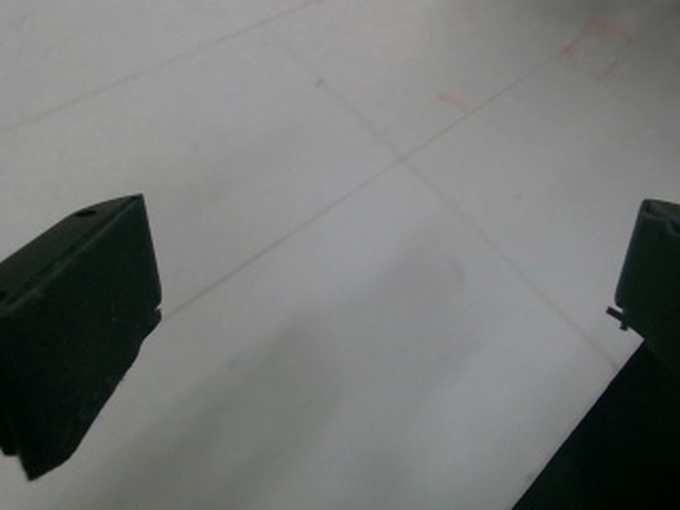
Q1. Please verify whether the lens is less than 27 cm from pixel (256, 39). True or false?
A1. True.

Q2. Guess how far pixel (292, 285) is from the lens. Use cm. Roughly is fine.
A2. 15 cm.

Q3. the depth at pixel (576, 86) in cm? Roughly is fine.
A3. 21 cm.

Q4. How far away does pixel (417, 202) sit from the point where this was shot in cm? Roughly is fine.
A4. 17 cm.

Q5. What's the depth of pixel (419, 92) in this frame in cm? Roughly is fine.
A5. 20 cm.

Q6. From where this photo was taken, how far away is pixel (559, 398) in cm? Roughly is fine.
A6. 15 cm.

